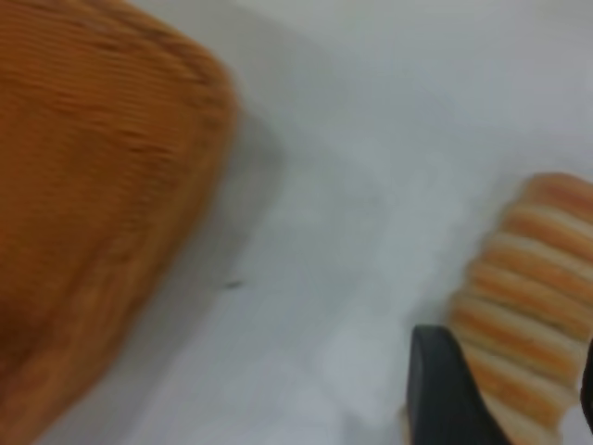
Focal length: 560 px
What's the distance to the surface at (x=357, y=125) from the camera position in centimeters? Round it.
32
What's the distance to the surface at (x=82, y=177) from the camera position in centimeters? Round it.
33
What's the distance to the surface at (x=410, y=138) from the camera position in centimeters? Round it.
31
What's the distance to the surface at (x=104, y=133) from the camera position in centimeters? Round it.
33
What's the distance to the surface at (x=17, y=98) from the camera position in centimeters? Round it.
35
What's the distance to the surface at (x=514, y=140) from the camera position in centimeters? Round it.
30
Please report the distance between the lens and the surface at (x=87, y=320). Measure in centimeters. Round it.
23
